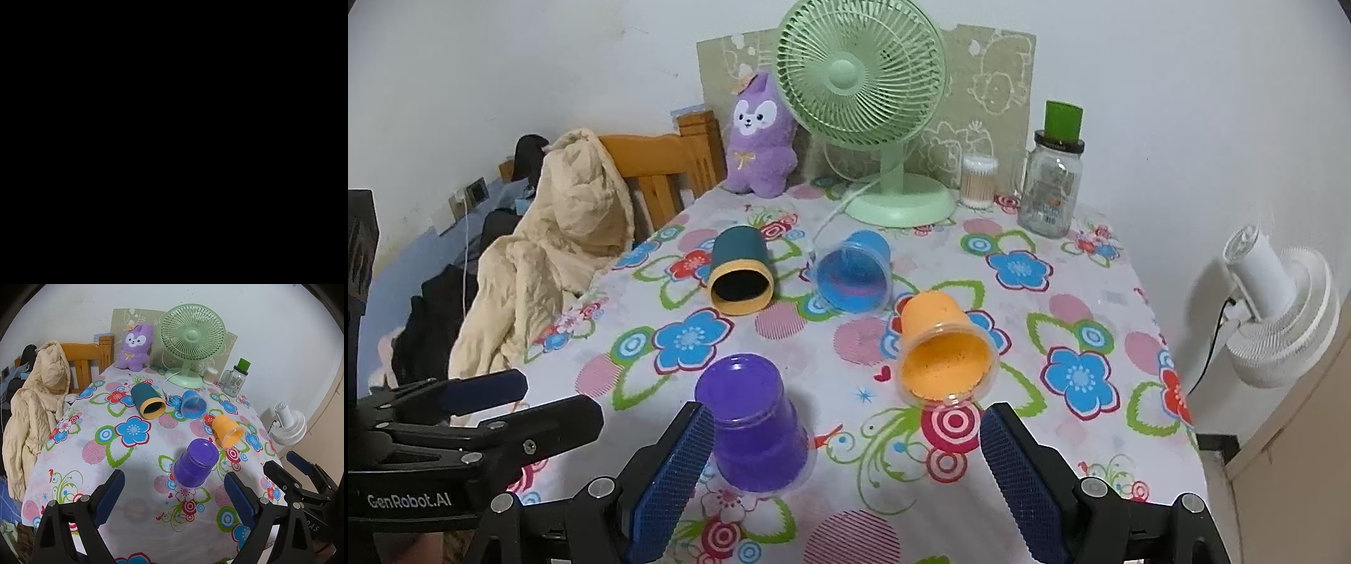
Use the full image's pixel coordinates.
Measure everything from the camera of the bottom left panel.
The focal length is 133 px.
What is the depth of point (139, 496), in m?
0.209
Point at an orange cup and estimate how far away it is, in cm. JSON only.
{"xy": [228, 432], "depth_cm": 28.9}
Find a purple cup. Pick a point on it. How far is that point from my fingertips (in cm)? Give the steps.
Where the fingertips would meet: pixel (173, 469), depth ≈ 13.1 cm
Purple cup: pixel (195, 463), depth ≈ 19.5 cm
Forward = object depth - fingertip depth = 19.5 - 13.1 = 6.4 cm
Right of the fingertips ≈ 3.3 cm
Down from the fingertips ≈ 1.0 cm
Distance = √(forward² + right² + down²) = √(6.4² + 3.3² + 1.0²) = 7.3 cm
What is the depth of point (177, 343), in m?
0.351
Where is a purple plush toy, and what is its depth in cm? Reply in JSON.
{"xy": [135, 347], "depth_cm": 43.8}
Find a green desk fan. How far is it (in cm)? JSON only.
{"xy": [191, 342], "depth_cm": 33.7}
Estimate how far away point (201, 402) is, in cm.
37.0
